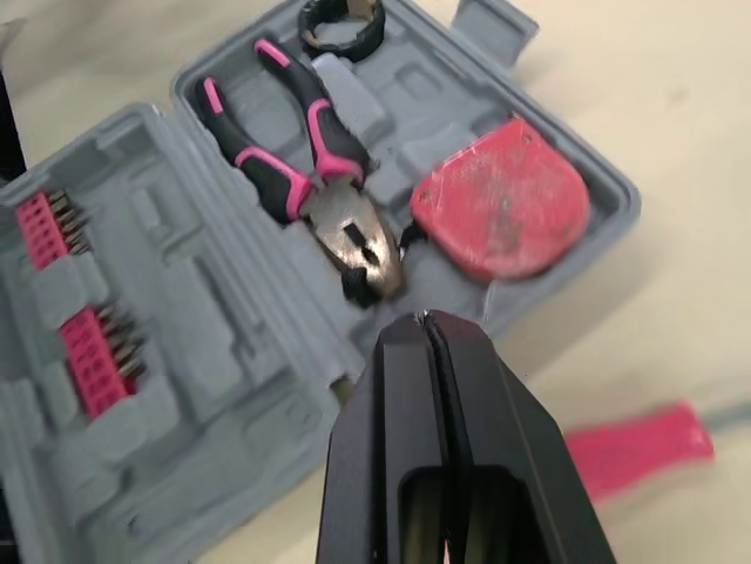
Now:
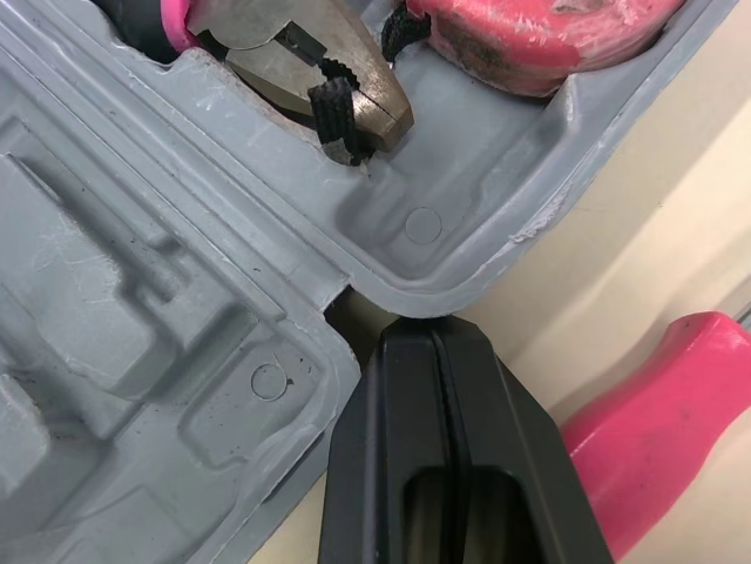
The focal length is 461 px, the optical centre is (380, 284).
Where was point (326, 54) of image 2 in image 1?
[366, 245]
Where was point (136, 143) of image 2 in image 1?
[258, 269]
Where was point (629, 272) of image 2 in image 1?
hidden
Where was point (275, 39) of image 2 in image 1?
[342, 229]
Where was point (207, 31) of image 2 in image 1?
[308, 214]
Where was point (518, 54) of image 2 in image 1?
[464, 266]
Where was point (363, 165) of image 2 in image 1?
[371, 306]
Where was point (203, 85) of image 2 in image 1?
[299, 243]
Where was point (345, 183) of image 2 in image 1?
[358, 316]
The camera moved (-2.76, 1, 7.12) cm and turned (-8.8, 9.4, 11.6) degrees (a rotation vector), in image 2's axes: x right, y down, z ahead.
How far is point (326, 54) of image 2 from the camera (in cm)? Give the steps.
In image 1: (366, 245)
Lens distortion: small
Without the rotation = (366, 245) rotated by (8.8, -9.4, -11.6) degrees = (273, 183)
Shift in y = 183 - 54 = 129 px
Pixels from centre = 183 - 284 = -101 px
Depth = (focal length * move down - pixels from centre * move ahead) / shift = (461 * 1 - (-101) * 7.12) / 129 = (461 - (-719.12)) / 129 = 1180.12 / 129 = 9.1 cm
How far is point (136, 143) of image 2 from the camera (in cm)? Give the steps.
In image 1: (258, 269)
Lens distortion: small
Without the rotation = (258, 269) rotated by (8.8, -9.4, -11.6) degrees = (163, 229)
Shift in y = 229 - 143 = 86 px
Pixels from centre = 229 - 284 = -55 px
Depth = (focal length * move down - pixels from centre * move ahead) / shift = (461 * 1 - (-55) * 7.12) / 86 = (461 - (-391.6)) / 86 = 852.6 / 86 = 9.9 cm
